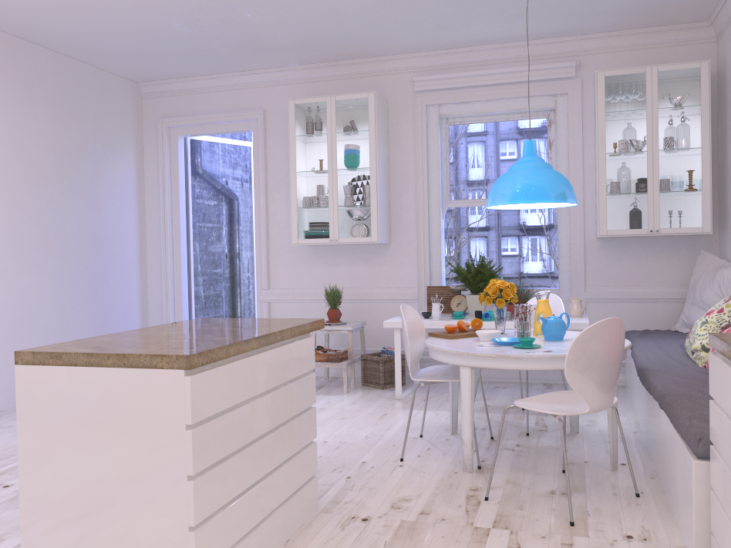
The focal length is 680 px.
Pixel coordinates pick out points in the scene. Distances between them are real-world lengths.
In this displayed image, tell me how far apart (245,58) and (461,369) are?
3.91m

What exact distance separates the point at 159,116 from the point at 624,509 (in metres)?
5.75

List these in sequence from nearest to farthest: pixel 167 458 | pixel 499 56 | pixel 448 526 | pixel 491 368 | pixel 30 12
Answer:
pixel 167 458 < pixel 448 526 < pixel 491 368 < pixel 30 12 < pixel 499 56

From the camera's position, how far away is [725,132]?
5.20m

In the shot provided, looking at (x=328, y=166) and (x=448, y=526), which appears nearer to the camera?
(x=448, y=526)

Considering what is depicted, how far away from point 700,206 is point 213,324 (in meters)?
3.94

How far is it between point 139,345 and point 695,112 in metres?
4.56

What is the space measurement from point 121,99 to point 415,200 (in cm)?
306

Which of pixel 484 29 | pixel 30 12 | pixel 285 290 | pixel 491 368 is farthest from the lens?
pixel 285 290

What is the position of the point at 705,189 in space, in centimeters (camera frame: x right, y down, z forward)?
(257, -64, 515)

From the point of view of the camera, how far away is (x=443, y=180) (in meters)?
6.26

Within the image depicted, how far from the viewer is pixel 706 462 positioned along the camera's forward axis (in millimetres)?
2380

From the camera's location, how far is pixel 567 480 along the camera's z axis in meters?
2.85

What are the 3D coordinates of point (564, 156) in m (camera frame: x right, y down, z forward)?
(1.70, -1.01, 5.85)

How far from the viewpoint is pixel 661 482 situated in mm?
3272

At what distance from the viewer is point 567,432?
4.25m

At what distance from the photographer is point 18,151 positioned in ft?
17.9

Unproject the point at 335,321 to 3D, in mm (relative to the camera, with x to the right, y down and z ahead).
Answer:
(-264, 408, 5933)

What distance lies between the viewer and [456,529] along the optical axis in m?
2.81

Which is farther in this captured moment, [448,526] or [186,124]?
[186,124]

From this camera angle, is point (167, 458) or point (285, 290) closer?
point (167, 458)

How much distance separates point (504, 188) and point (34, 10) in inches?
140

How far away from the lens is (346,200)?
5.98 m
